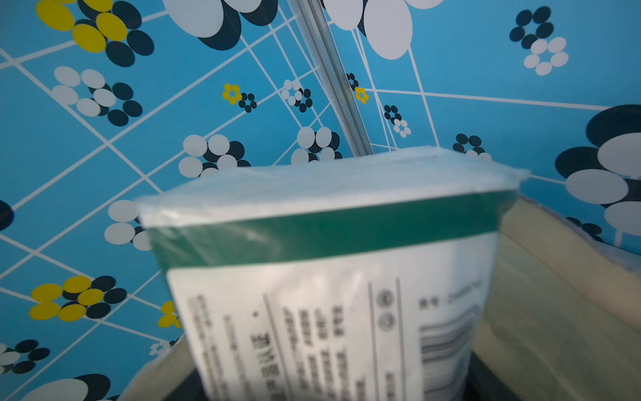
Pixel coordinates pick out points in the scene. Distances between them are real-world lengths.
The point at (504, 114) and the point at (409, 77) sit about 15.5 cm from each other.
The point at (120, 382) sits 43.4 cm from the camera.
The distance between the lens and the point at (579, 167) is 29.3 cm.
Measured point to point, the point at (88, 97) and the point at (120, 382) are 48.6 cm apart.
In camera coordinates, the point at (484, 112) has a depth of 33.3 cm.
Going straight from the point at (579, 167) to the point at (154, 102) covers 60.4 cm.
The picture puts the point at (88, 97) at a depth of 29.6 cm.
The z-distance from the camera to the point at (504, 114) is 31.5 cm.
